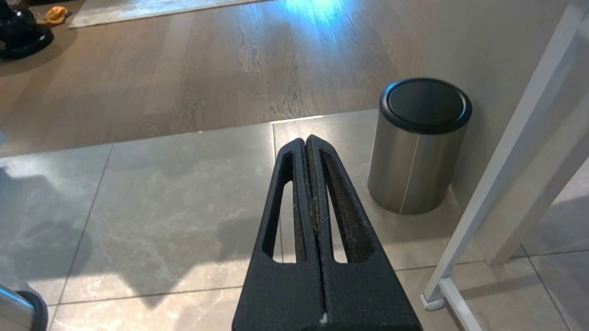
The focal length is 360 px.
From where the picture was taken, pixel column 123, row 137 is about 127.3 centimeters away.
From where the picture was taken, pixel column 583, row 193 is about 98.4 centimeters away.
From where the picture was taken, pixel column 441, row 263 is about 69.2 centimeters away.
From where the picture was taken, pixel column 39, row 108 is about 142.3 centimeters away.
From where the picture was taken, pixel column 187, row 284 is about 90.4 centimeters away.
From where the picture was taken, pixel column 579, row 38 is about 33.9 centimeters away.
